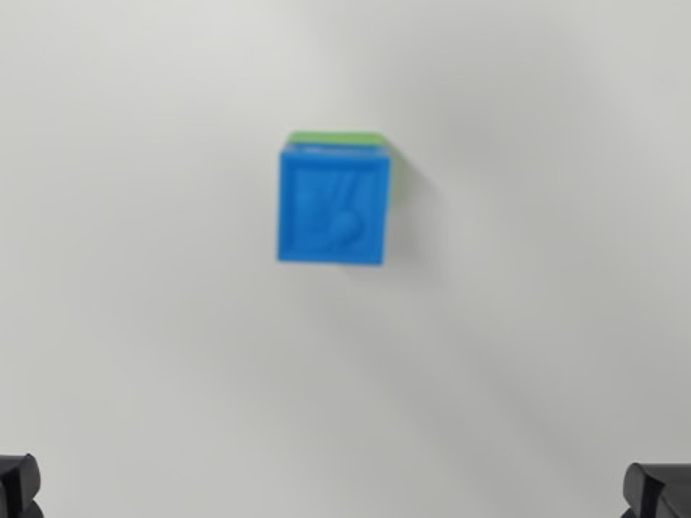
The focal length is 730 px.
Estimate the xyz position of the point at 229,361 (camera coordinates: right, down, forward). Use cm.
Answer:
(-7.8, 6.8, 48.8)

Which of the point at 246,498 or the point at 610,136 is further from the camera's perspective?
the point at 246,498

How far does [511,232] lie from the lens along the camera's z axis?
0.469m

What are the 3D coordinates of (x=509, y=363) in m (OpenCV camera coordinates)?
(0.110, 0.071, 0.490)

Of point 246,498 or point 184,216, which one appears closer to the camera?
point 184,216

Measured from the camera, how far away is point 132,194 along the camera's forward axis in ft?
1.514

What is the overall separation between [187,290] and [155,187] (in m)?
0.069

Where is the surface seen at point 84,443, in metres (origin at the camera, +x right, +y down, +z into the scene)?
(-0.179, 0.127, 0.502)

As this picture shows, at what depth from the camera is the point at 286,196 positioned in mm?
360

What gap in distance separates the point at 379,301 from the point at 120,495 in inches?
9.04

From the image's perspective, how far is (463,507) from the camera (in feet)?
1.692

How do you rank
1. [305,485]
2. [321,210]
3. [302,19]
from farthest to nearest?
[305,485] → [302,19] → [321,210]

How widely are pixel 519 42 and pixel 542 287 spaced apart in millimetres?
153

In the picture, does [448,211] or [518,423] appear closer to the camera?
[448,211]

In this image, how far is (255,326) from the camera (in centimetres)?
48.2

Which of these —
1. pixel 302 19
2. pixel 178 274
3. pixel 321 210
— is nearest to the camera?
pixel 321 210

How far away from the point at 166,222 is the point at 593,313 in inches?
11.15

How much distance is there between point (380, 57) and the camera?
443 millimetres

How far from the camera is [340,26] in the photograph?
1.442 ft

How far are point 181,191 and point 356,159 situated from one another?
150 millimetres

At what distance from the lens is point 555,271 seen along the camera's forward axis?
1.559 feet

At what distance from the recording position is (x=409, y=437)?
50.2 cm

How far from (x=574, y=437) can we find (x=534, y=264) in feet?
0.425
